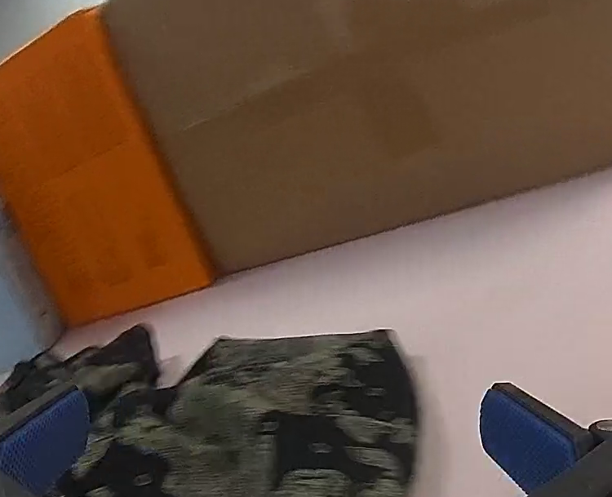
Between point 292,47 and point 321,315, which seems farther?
point 292,47

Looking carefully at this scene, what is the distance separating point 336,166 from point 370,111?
0.056 m

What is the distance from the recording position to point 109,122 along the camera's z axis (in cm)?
53.5

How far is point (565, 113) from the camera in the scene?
42.0 cm

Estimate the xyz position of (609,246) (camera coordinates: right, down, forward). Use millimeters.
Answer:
(173, -1, 317)

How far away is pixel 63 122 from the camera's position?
0.546m

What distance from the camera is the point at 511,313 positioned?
302 mm

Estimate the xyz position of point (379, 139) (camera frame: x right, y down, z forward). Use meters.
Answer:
(0.058, -0.086, 0.476)

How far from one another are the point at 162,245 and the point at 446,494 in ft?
1.381

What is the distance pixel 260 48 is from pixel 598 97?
0.878 feet

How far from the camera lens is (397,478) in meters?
0.203

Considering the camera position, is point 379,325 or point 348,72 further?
point 348,72

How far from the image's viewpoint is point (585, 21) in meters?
0.387

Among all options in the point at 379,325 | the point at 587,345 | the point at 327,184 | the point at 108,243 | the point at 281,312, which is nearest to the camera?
the point at 587,345

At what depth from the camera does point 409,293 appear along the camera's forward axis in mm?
378

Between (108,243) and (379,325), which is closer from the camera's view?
(379,325)

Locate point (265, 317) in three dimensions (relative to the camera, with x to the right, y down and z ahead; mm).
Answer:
(-29, 50, 437)

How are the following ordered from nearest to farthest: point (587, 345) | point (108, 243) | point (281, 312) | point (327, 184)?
1. point (587, 345)
2. point (281, 312)
3. point (327, 184)
4. point (108, 243)

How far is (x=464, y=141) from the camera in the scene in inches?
17.89

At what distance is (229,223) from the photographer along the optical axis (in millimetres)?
554

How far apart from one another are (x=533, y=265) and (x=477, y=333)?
0.226ft

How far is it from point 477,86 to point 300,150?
0.509 feet

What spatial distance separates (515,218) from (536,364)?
0.182 m
